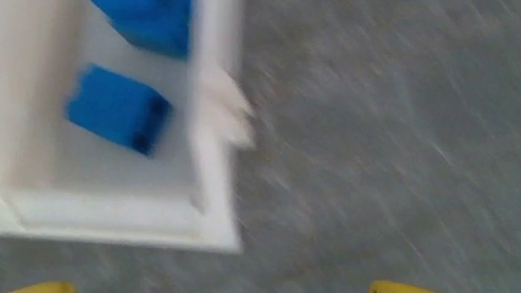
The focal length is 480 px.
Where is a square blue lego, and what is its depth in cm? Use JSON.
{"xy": [114, 105], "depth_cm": 23.4}
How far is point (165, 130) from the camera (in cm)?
26.0
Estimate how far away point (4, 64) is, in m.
0.23
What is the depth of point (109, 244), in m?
0.26
